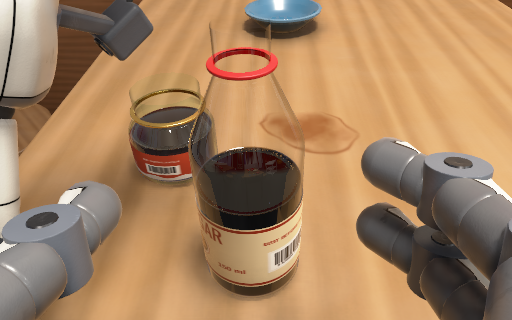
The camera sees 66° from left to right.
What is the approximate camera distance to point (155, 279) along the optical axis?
0.237m

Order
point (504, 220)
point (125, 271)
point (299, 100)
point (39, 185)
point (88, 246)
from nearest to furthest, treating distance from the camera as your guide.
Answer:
1. point (504, 220)
2. point (88, 246)
3. point (125, 271)
4. point (39, 185)
5. point (299, 100)

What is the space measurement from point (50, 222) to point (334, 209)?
210 millimetres

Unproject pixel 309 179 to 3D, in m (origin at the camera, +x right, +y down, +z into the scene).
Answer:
(0.041, 0.015, 0.305)

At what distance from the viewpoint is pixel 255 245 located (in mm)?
193

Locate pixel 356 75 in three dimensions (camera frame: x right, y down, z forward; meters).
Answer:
(0.112, -0.094, 0.441)

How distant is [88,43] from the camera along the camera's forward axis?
123.6 cm

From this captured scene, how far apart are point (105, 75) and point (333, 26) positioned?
0.318 meters

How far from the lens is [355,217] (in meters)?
0.272

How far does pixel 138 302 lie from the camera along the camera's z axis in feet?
0.740

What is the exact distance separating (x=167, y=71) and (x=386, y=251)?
39.6cm

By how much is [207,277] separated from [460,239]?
17.6cm

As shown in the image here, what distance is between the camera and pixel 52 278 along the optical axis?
9.2 cm

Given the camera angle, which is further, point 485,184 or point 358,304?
point 358,304

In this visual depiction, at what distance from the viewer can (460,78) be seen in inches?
16.85

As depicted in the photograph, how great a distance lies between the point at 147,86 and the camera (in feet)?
1.431

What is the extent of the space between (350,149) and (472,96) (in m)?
0.161

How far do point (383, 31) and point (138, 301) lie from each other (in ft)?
1.559

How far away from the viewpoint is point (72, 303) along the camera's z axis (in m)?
0.226

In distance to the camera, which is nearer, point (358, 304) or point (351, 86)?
point (358, 304)

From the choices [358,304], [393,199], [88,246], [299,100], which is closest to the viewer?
[88,246]

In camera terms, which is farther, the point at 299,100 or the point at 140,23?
the point at 299,100

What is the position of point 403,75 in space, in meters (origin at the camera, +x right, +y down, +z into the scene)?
(0.163, -0.093, 0.438)
